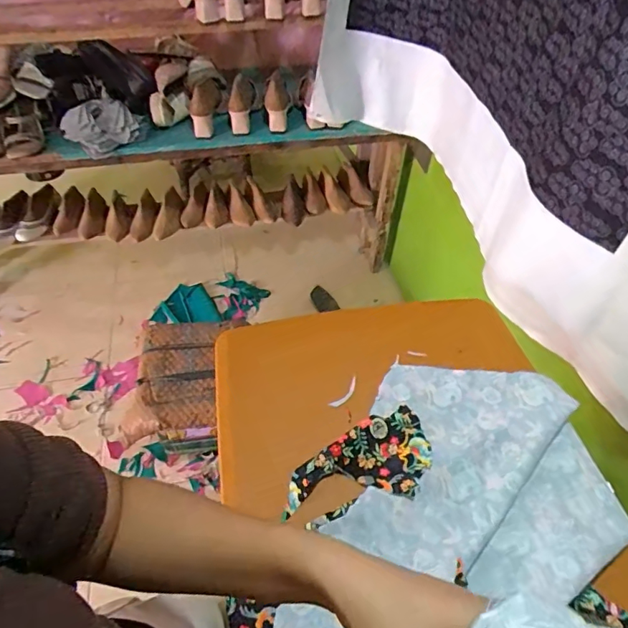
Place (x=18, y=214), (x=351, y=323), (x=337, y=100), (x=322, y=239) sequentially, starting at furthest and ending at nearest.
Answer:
1. (x=322, y=239)
2. (x=18, y=214)
3. (x=337, y=100)
4. (x=351, y=323)

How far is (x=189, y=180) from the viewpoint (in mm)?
1969

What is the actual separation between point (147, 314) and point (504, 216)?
1183 mm

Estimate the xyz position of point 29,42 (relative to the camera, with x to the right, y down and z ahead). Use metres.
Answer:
(-0.711, -0.677, 1.210)

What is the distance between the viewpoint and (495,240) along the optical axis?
99.9cm

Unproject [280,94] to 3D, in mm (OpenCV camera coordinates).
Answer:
(-91, -603, 1330)

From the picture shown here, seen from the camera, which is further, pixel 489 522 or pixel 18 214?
pixel 18 214

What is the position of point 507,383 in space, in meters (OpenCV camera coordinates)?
(0.286, 0.104, 0.718)

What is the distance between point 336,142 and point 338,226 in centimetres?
54.3

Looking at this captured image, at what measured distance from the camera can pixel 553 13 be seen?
30.57 inches

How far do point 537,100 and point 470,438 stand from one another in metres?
0.582

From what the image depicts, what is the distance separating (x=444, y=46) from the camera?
1154mm

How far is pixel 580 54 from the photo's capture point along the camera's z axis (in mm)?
701

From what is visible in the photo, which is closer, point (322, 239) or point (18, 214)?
point (18, 214)

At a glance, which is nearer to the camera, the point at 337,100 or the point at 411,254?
the point at 337,100

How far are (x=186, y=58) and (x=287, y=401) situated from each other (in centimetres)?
103.4

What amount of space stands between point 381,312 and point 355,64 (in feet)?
2.556

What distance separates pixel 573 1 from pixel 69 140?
1142 millimetres

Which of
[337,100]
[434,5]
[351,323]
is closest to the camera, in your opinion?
[351,323]

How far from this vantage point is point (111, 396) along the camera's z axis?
144.6 cm

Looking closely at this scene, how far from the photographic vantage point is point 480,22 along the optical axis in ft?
3.281

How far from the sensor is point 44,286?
173.4 cm

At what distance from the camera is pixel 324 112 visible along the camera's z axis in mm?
1297
